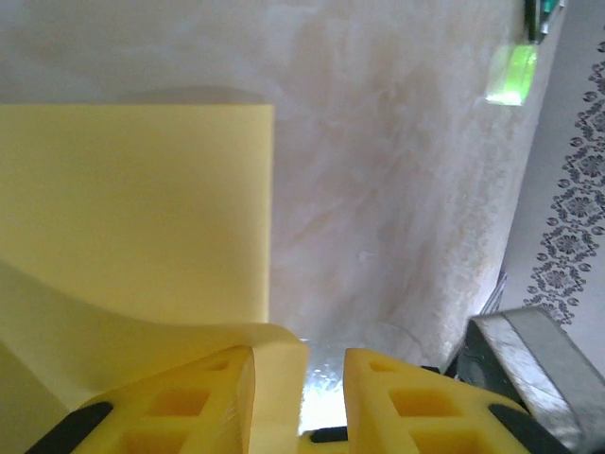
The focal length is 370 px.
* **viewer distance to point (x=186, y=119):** 7.9 cm.
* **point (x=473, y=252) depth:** 36.2 cm.
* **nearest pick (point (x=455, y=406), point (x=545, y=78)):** Point (x=455, y=406).
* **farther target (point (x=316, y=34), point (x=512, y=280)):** Point (x=512, y=280).
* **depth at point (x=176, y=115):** 7.7 cm.
